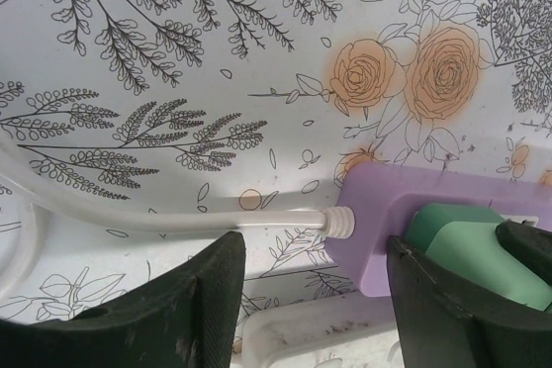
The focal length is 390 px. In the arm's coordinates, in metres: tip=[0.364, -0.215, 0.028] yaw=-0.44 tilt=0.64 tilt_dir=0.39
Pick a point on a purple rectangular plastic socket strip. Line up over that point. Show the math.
Purple rectangular plastic socket strip: at (374, 202)
Spot straight below the gripper: (303, 230)
Error right in the picture ≈ 0.024 m
Error up in the picture ≈ 0.012 m
Picture right, in the arm's axes = (cos(yaw), sin(yaw)) = (cos(-0.44), sin(-0.44)) = (0.905, -0.426)
Picture up, in the arm's axes = (-sin(yaw), cos(yaw)) = (0.426, 0.905)
Move = error right × picture right + error up × picture up = 0.024 × (0.905, -0.426) + 0.012 × (0.426, 0.905) = (0.027, 0.001) m
New position = tip + move = (0.364, -0.215) + (0.027, 0.001) = (0.391, -0.214) m
Distance to move = √(0.027² + 0.001²) = 0.027 m
Lined up before moving (within 0.02 m)? 0.027 ≥ 0.02, so no
